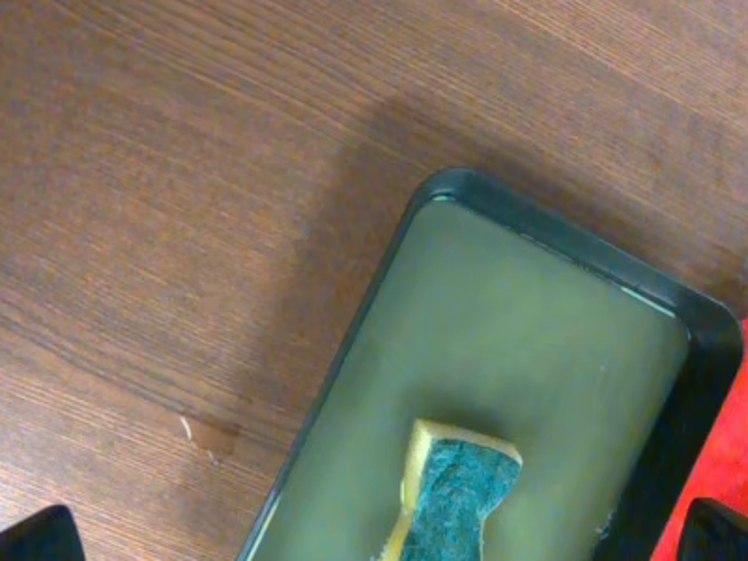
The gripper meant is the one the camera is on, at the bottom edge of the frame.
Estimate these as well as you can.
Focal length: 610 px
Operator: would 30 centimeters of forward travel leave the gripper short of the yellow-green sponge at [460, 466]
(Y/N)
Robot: N
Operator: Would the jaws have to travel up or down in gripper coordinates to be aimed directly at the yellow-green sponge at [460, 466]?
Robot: down
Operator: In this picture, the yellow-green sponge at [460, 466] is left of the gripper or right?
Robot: right
